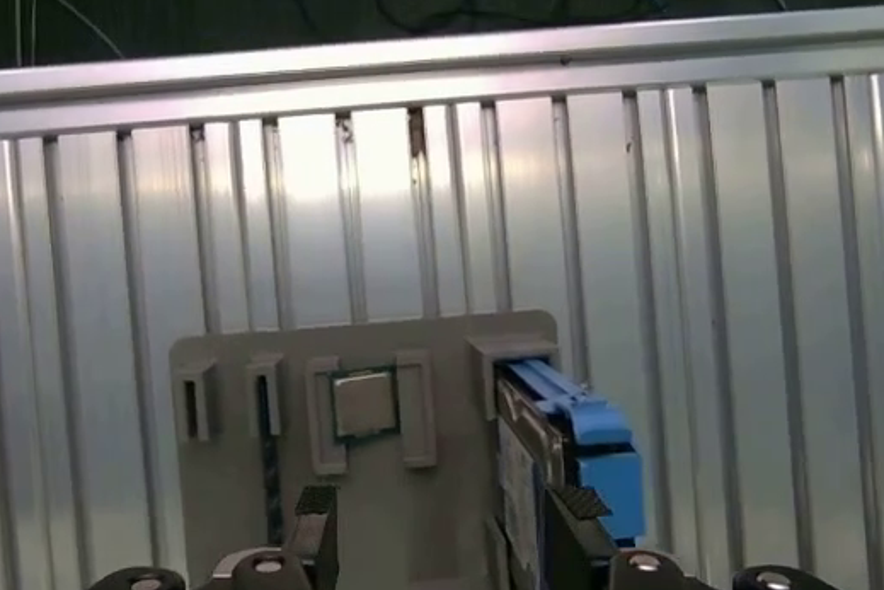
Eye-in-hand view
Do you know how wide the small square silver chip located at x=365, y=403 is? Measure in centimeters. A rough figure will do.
3 centimeters
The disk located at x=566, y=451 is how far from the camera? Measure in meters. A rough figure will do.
0.22 meters
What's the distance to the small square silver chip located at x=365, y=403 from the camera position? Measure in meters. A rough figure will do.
0.35 meters
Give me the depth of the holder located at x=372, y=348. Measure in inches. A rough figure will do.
14 inches
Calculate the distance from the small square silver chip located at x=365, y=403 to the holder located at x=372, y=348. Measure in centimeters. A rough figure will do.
3 centimeters
